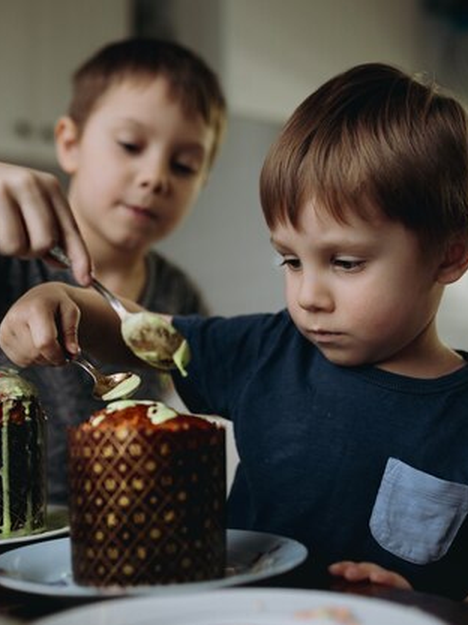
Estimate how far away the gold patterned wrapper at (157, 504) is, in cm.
53.3
